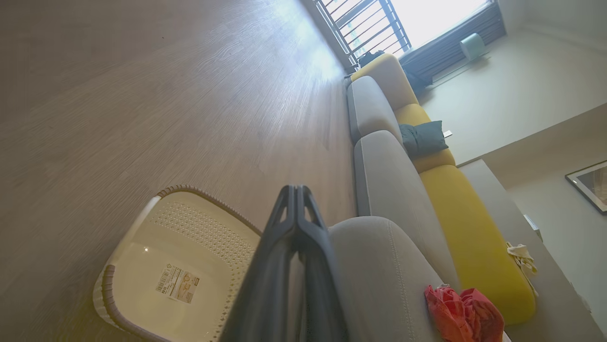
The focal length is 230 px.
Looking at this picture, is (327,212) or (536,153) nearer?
(327,212)

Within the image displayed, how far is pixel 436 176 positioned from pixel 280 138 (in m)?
1.379

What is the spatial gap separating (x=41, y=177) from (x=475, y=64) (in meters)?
3.891

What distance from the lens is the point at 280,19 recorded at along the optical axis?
6.101ft

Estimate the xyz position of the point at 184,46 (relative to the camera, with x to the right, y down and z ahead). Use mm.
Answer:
(-405, -408, 794)

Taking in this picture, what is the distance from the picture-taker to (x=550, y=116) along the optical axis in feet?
6.091

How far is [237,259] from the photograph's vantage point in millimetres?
535

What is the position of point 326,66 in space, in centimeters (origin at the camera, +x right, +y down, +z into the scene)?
(26.8, -105.1, 249.1)

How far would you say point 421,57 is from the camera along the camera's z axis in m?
3.210

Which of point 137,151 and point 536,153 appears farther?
point 536,153

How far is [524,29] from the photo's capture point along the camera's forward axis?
2748 millimetres

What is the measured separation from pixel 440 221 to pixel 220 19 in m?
1.739

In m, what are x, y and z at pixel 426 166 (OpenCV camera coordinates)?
(1.024, 0.018, 1.904)

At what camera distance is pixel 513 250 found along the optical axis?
1242 millimetres

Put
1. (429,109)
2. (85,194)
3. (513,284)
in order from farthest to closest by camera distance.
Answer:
(429,109)
(513,284)
(85,194)

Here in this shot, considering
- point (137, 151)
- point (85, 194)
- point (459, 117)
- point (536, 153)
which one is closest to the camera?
point (85, 194)

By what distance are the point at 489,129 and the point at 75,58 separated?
2.821m

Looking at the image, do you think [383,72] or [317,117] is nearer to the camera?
[317,117]

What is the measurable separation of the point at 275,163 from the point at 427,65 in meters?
3.291

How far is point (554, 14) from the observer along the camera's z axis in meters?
2.328

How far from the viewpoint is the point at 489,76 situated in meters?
2.601

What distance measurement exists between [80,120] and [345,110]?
2.076m

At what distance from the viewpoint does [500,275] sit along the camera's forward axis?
115.4cm
